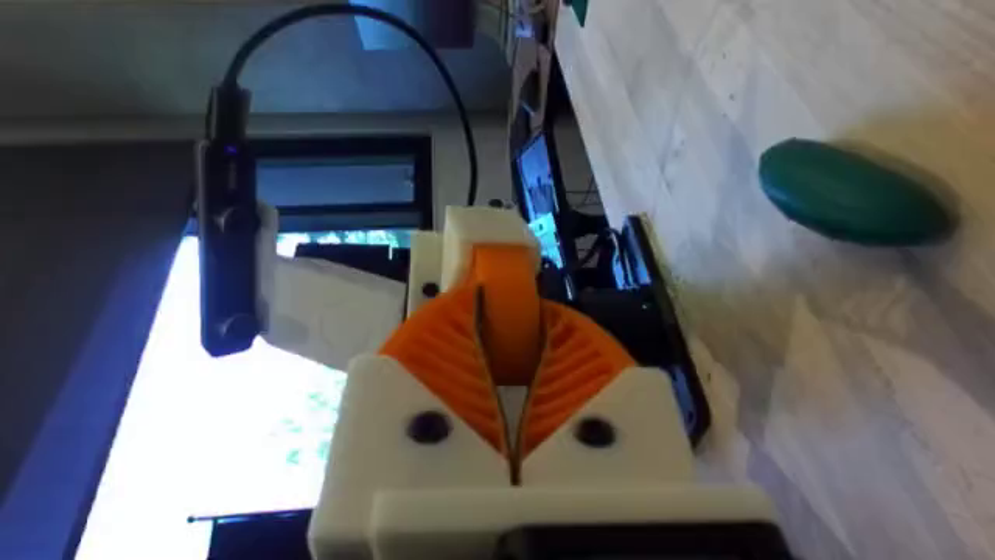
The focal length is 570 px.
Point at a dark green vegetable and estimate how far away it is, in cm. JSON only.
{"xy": [855, 192], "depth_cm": 20.2}
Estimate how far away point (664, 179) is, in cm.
44.0
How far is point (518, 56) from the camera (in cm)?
179.1
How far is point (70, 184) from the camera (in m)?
3.037
